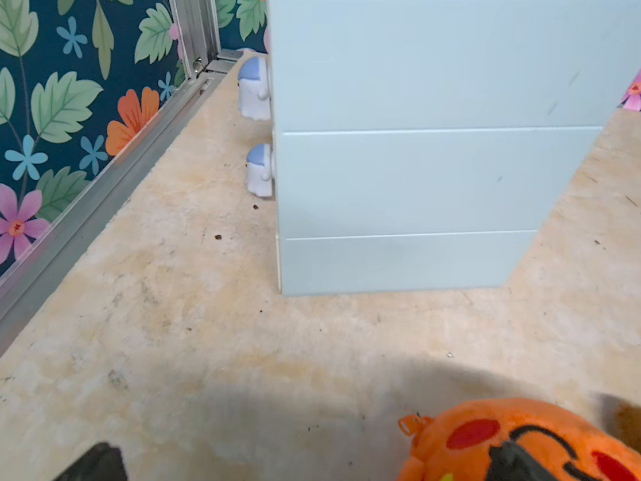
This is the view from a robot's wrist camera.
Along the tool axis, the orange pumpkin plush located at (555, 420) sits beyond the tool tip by four centimetres.
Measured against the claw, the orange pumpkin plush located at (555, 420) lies right.
